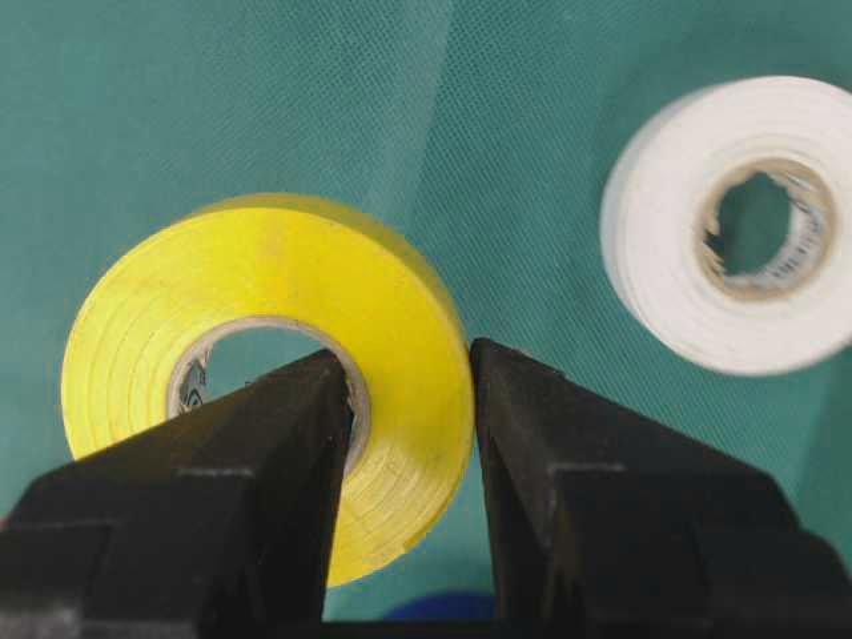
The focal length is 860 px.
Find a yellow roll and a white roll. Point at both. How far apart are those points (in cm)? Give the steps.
Yellow roll: pixel (306, 262), depth: about 13.8 cm
White roll: pixel (776, 318), depth: about 22.4 cm
Gap across the image: about 11.1 cm
Depth gap = 22.4 - 13.8 = 8.6 cm
Total distance = sqrt(gap across the image^2 + depth gap^2) = sqrt(11.1^2 + 8.6^2) = 14.0 cm
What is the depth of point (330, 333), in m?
0.141
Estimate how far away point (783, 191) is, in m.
0.231
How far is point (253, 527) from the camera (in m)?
0.098
